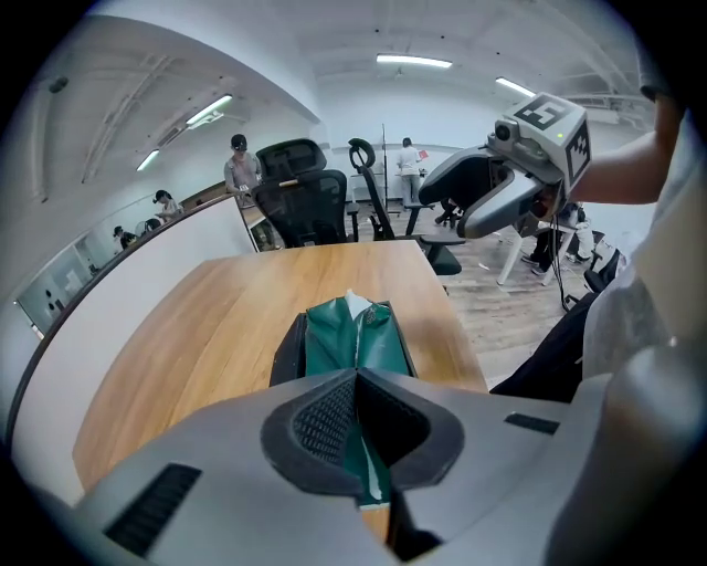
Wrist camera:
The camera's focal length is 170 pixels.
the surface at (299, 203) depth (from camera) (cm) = 81
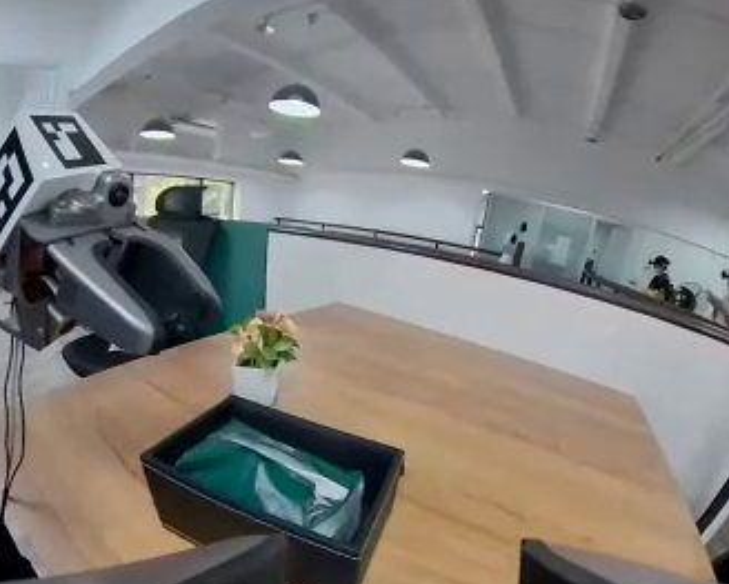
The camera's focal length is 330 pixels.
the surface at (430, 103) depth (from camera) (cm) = 546
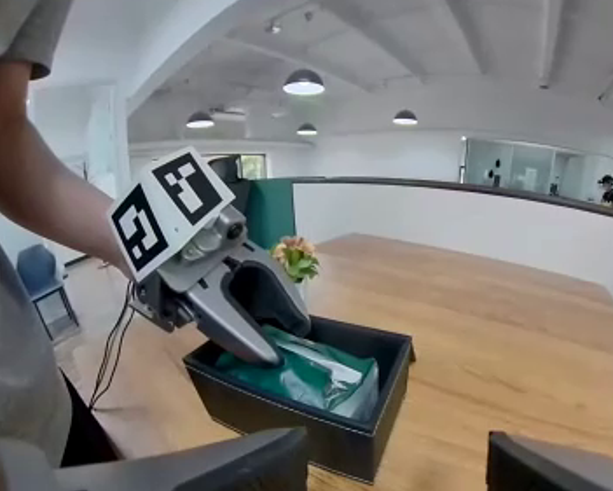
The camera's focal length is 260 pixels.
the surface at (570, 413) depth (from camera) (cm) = 17
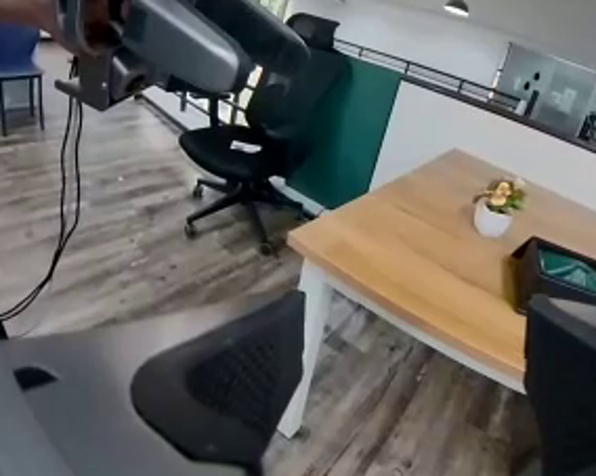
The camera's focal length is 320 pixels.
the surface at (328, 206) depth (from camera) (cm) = 194
